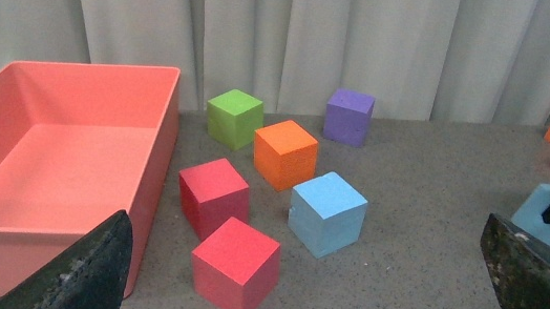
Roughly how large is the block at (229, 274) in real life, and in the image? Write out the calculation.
Actual size: about 7.8 cm
Edges: (211, 301), (258, 233)
Apparent size = sqrt((258 - 211)^2 + (301 - 233)^2) = 83 px
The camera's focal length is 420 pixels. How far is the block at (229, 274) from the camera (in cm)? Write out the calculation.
Distance = focal length * actual size / apparent size = 420 * 7.8 / 83 = 39.5 cm
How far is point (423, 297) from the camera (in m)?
0.422
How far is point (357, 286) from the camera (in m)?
0.430
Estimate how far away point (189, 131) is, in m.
0.658
